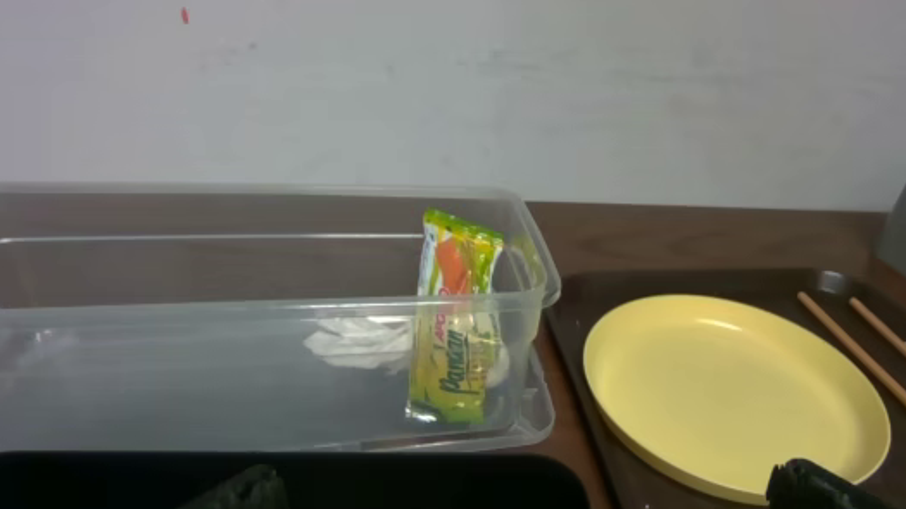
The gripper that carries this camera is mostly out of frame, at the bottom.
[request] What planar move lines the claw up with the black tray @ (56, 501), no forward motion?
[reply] left: 20.3cm, down: 11.4cm
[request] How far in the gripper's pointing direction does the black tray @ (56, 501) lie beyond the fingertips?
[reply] 10.5cm
